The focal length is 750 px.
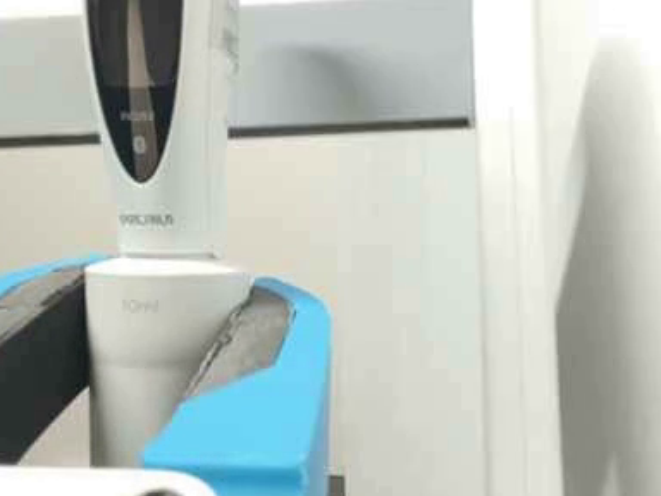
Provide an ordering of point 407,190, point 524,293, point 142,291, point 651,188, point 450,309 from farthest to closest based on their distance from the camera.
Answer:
point 407,190 > point 450,309 > point 651,188 > point 524,293 > point 142,291

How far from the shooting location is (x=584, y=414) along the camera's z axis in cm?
27.4

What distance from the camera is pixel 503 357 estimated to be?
0.676ft

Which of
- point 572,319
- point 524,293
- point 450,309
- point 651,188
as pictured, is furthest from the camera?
point 450,309

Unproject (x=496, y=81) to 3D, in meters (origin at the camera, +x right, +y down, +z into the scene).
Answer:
(0.048, -0.049, 0.214)

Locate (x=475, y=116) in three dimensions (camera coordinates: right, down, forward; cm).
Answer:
(4.3, -3.9, 21.9)

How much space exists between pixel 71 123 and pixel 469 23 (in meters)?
0.129

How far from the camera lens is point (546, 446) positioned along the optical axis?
7.93 inches

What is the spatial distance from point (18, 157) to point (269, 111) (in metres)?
0.978

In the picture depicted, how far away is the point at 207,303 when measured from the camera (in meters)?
0.122

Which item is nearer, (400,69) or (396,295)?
(400,69)

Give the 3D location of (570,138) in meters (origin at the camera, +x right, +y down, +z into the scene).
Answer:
(0.087, -0.040, 0.265)

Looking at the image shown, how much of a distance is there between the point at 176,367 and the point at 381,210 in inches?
12.89

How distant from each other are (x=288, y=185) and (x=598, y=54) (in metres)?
0.801

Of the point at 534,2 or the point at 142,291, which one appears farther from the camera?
the point at 534,2

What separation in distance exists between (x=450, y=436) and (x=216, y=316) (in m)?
0.272

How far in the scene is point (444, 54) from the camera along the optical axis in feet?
0.728

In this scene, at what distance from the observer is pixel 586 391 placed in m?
0.272

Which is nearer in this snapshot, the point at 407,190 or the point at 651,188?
the point at 651,188

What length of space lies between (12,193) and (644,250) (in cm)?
104.7

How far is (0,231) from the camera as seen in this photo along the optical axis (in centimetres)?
113.4

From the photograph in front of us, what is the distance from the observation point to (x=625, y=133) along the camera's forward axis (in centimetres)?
23.9

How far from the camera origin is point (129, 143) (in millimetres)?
123
